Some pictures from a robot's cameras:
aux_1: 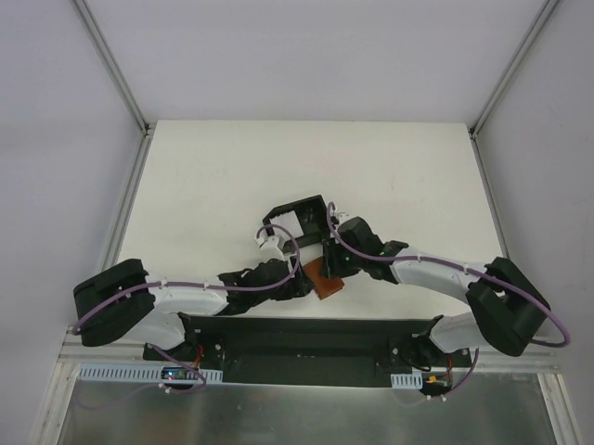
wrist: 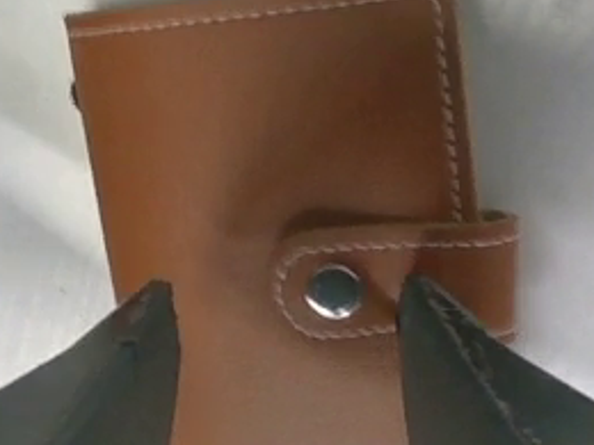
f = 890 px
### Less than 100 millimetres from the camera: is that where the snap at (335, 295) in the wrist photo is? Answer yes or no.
No.

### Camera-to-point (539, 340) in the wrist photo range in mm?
169 millimetres.

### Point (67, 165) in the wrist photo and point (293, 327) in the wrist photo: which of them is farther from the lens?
Point (67, 165) in the wrist photo.

